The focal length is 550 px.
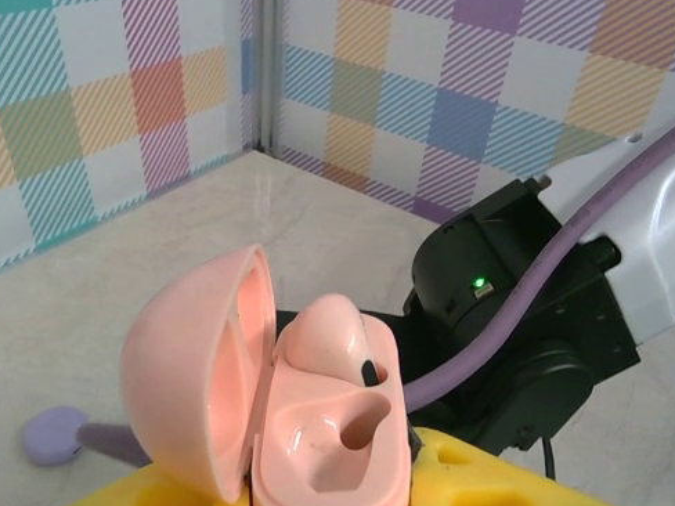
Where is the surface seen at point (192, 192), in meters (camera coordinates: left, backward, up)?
(0.208, -0.779, 0.086)

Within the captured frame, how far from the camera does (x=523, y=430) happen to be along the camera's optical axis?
201 mm

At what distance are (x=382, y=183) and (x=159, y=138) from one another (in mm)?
351

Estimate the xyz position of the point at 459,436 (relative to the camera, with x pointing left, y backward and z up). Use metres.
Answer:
(-0.047, -0.206, -0.070)

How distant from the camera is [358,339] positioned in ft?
0.275

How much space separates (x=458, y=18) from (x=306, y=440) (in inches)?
28.93

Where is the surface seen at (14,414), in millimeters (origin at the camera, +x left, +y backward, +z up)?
(276, -455, -138)

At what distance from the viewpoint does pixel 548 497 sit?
6.7 cm

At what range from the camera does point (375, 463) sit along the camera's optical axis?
0.068 m

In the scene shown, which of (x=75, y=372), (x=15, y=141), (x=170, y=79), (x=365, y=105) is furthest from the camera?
(x=365, y=105)

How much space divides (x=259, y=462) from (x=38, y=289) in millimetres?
607

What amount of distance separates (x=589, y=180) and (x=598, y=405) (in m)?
0.402

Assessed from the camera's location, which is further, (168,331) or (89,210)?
(89,210)

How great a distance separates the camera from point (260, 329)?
0.301ft

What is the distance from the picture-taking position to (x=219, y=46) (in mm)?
806

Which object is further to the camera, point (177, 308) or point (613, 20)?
point (613, 20)

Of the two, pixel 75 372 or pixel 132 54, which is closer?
pixel 75 372

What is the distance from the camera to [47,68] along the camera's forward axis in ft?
1.957

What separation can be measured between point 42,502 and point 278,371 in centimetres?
41.4

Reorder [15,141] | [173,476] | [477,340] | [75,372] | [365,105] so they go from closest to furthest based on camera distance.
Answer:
[173,476]
[477,340]
[75,372]
[15,141]
[365,105]

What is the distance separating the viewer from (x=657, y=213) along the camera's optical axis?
182 mm

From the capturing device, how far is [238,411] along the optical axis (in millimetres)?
72

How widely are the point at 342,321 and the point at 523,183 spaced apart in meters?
0.164
